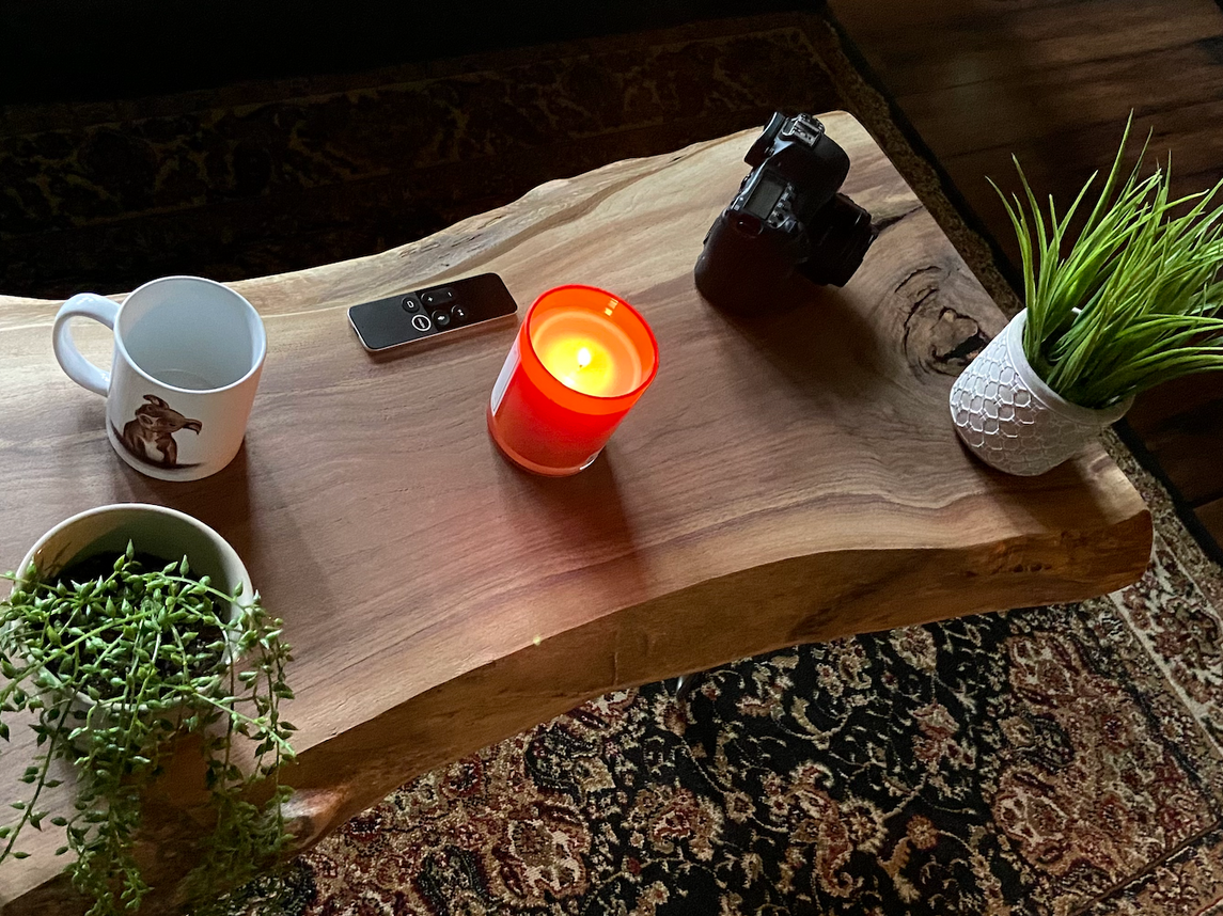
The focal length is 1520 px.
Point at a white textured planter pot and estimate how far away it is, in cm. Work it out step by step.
Location: (1020, 410)
Opposite edges: (962, 372), (1080, 449)
Apparent span = sqrt((1080 - 962)**2 + (449 - 372)**2) = 141 px
Actual span ~ 9.7 cm
Distance from the camera = focal length * actual span / apparent span = 1520 * 9.7 / 141 = 104.6 cm
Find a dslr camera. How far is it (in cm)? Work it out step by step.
Location: (784, 224)
Opposite edges: (740, 313), (827, 136)
Apparent span = sqrt((827 - 740)**2 + (313 - 136)**2) = 197 px
Actual span ~ 13.7 cm
Distance from the camera = focal length * actual span / apparent span = 1520 * 13.7 / 197 = 105.7 cm
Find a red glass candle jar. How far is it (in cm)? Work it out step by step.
Location: (570, 380)
Opposite edges: (521, 466), (616, 298)
Apparent span = sqrt((616 - 521)**2 + (466 - 298)**2) = 193 px
Actual span ~ 12.3 cm
Distance from the camera = focal length * actual span / apparent span = 1520 * 12.3 / 193 = 96.9 cm
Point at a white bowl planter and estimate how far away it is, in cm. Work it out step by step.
Location: (149, 540)
Opposite edges: (35, 540), (240, 559)
Apparent span = sqrt((240 - 35)**2 + (559 - 540)**2) = 206 px
Actual span ~ 11.1 cm
Distance from the camera = focal length * actual span / apparent span = 1520 * 11.1 / 206 = 81.9 cm
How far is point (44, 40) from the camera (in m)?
1.41
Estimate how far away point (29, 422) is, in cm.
92.2
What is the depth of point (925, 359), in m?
1.13
